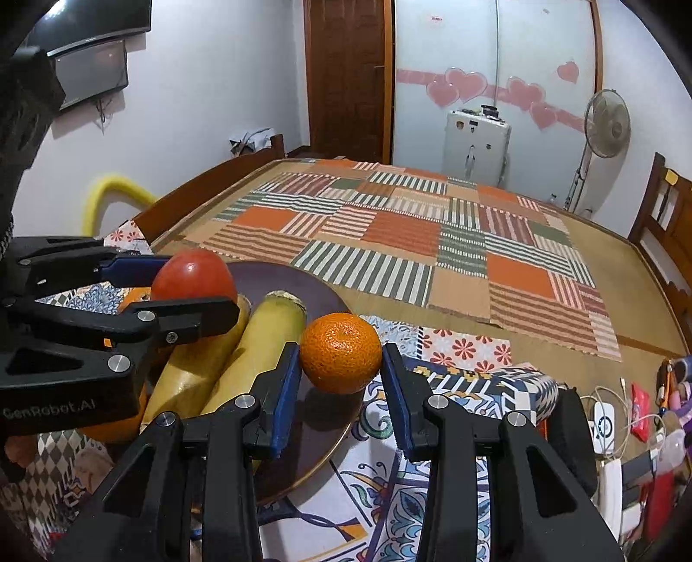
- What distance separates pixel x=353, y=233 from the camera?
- ~65.3 centimeters.
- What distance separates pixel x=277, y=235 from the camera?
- ~66.0 centimeters.
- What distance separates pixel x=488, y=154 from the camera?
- ~118.6 centimeters.
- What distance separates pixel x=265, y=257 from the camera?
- ~59.0 centimeters.
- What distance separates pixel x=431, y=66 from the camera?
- ~124.4 centimeters.
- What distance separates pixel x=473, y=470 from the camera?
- ~4.8 centimeters.
